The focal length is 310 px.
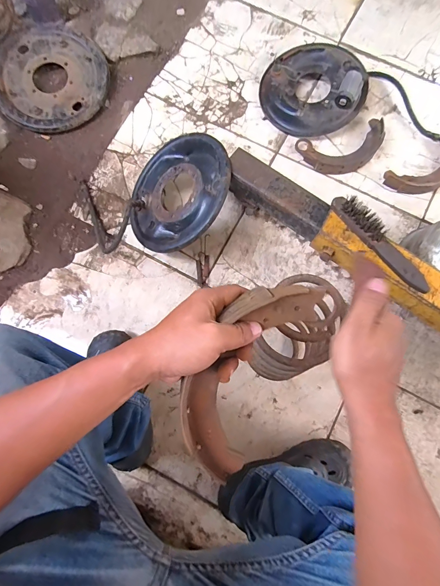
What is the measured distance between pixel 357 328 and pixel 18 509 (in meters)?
0.354

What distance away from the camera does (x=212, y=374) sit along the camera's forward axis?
1.032 feet

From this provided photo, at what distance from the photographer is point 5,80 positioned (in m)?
0.812

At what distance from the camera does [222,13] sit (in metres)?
0.901

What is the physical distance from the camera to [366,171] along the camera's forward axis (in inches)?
31.83

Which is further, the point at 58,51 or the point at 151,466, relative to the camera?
the point at 58,51

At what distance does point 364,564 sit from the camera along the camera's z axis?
0.257m

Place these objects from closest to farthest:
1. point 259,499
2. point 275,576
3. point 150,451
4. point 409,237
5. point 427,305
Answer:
point 275,576, point 259,499, point 427,305, point 150,451, point 409,237

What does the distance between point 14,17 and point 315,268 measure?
3.442ft

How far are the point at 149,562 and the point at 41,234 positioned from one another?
2.335 feet

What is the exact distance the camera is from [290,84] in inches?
32.68

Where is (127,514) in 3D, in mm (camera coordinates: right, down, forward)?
(-104, 249, 354)

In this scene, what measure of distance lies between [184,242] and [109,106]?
503 mm

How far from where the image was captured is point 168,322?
0.927 feet

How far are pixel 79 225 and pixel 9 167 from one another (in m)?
0.248

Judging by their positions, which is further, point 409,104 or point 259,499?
point 409,104

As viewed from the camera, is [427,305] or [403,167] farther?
[403,167]

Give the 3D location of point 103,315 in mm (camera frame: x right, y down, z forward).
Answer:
(-276, 54, 745)

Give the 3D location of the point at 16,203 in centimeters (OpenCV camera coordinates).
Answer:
(-50.0, -22.2, 77.5)

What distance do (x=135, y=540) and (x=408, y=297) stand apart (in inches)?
22.61

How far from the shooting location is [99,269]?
0.758m

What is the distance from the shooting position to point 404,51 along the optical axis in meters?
0.871

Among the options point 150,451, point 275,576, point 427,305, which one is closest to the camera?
point 275,576
